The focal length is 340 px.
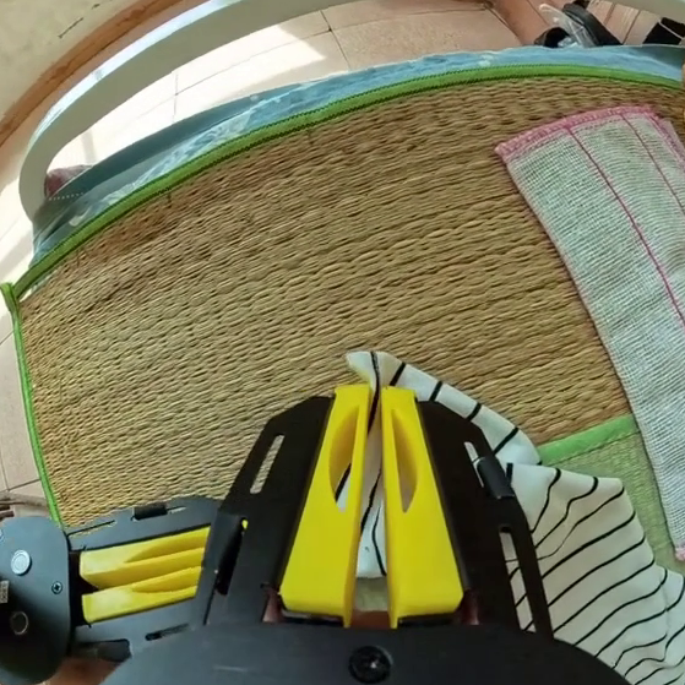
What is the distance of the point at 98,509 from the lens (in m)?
0.223

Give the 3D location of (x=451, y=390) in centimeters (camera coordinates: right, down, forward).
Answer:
(6.1, 2.6, 18.5)

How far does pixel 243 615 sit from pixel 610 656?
29.5cm

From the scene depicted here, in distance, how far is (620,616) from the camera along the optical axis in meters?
0.138

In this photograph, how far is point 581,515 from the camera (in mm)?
146

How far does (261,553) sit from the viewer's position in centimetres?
6.1

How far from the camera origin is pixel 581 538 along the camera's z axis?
149 millimetres

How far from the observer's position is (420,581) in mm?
55

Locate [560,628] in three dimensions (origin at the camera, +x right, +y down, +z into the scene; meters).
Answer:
(0.146, 0.188, 0.148)

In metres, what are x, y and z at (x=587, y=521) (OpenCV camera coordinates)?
(0.141, 0.098, 0.147)

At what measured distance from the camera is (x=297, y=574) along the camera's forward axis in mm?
57

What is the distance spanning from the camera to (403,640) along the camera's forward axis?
40mm

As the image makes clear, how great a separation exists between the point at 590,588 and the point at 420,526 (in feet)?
0.659

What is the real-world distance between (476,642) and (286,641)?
0.031 m

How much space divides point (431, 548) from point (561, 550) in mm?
164

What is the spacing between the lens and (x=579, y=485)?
14.1cm
